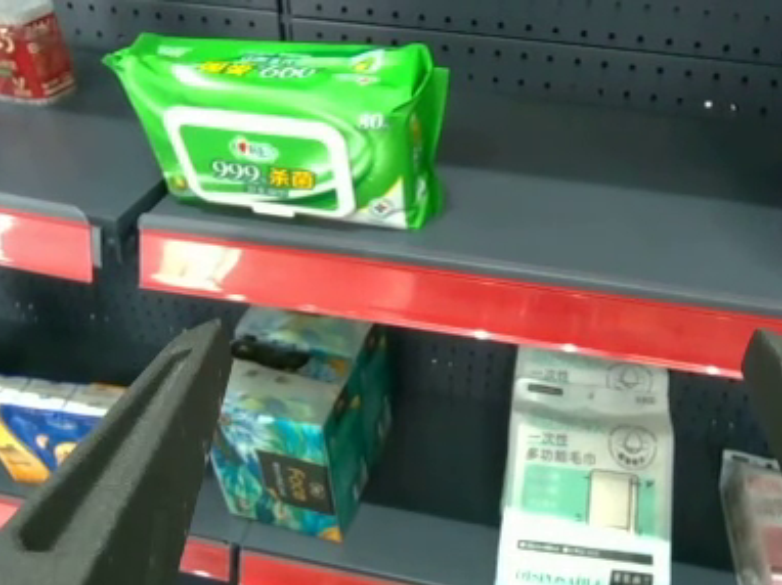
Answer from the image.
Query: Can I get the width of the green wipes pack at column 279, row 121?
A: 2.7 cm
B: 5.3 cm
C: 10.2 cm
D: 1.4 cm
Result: C
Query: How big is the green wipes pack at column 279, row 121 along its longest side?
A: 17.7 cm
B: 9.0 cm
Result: A
